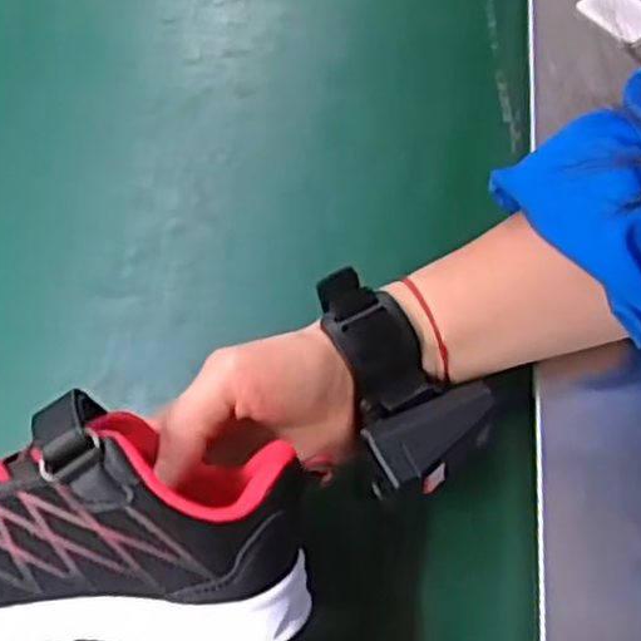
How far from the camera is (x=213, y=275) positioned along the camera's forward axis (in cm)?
49.1

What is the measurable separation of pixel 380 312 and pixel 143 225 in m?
0.188

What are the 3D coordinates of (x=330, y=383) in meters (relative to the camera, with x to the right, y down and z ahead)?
(0.005, 0.027, 0.372)

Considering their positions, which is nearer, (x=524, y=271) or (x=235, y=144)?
(x=524, y=271)

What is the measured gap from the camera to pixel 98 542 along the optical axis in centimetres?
30.5

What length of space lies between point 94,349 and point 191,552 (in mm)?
196

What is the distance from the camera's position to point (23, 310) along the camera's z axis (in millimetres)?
489

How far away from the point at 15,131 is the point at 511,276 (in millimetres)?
335

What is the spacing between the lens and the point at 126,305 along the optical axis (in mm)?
489

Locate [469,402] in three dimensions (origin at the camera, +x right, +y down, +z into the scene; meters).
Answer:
(0.068, 0.037, 0.385)

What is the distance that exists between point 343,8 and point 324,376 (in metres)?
0.311

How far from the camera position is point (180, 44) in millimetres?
566

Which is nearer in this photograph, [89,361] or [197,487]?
[197,487]

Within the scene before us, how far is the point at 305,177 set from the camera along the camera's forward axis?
20.52 inches

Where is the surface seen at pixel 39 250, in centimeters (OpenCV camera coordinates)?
(-16.3, -4.2, 50.7)

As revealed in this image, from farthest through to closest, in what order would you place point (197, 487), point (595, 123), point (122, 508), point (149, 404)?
point (149, 404) > point (595, 123) > point (197, 487) > point (122, 508)

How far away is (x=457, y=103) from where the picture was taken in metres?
0.530

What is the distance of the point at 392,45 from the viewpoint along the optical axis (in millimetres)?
553

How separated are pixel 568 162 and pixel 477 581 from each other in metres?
0.205

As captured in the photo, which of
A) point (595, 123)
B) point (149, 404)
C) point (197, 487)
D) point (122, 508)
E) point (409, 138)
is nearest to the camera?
point (122, 508)

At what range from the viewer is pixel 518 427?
16.26 inches

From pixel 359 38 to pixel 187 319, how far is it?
226 millimetres

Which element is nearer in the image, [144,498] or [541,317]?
[144,498]
